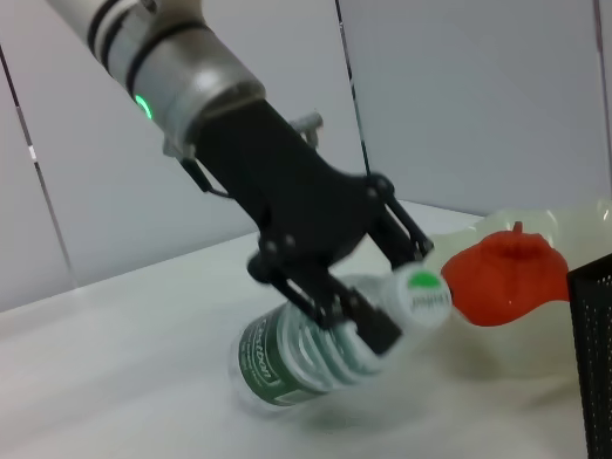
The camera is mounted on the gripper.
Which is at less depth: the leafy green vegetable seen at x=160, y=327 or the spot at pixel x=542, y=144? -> No leafy green vegetable in view, so I can't say.
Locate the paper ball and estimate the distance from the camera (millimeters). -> I'd need a view that shows the paper ball, and this one doesn't.
